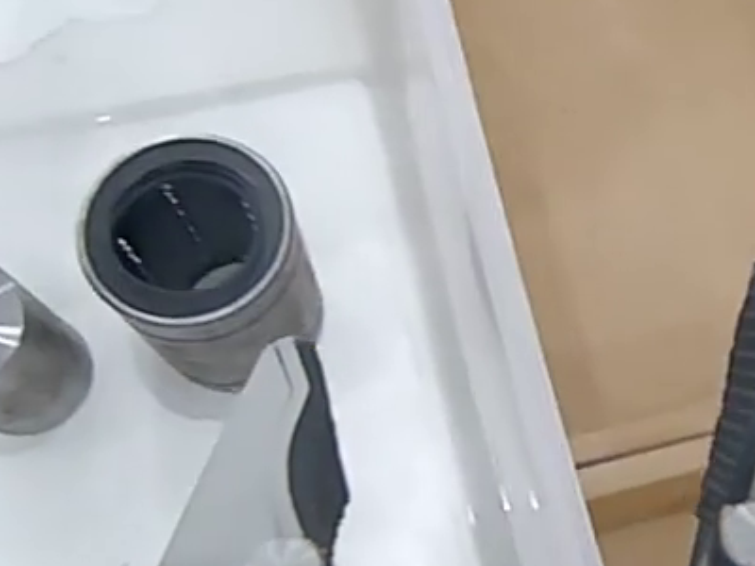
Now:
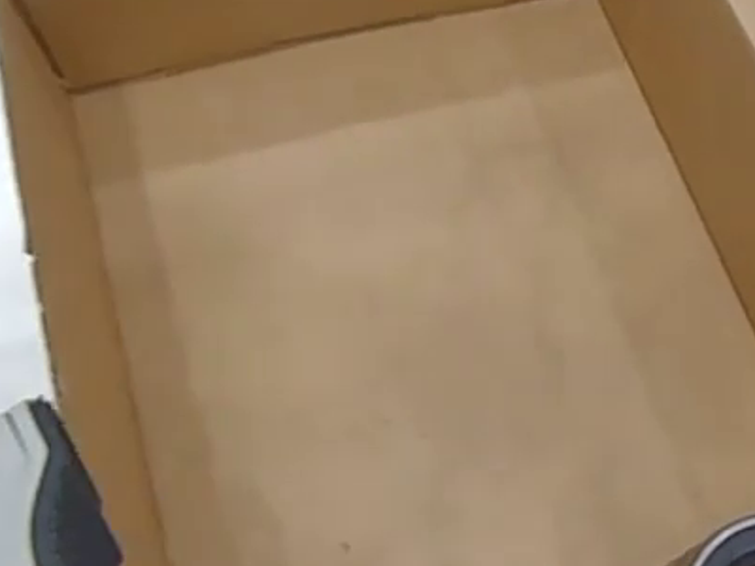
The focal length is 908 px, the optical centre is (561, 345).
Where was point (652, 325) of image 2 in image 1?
out of view
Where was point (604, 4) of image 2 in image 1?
out of view
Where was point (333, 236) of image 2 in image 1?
out of view
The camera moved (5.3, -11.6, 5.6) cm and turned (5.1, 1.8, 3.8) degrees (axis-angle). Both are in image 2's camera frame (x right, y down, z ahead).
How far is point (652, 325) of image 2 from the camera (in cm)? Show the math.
Match in image 1: out of view, so can't triangulate
Depth ≈ 31.1 cm
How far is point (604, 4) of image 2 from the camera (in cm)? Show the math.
Match in image 1: out of view, so can't triangulate
Depth ≈ 35.7 cm
